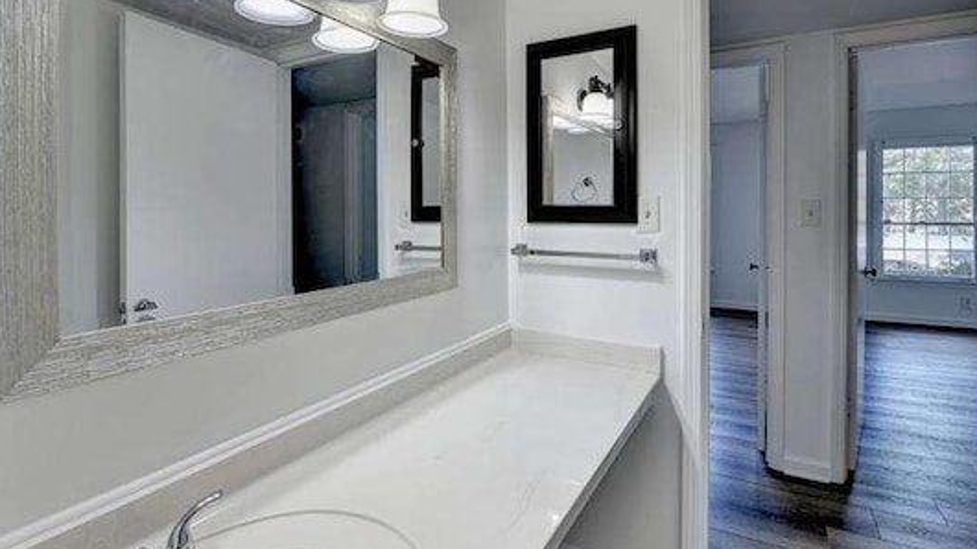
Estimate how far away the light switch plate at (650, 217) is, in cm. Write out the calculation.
Opposite edges: (654, 196), (654, 233)
Real span ~ 12.2 cm
Span in pixels = 233 - 196 = 37 px
Focal length ~ 520 px
Depth = focal length * real span / span in pixels = 520 * 12.2 / 37 = 171.5 cm
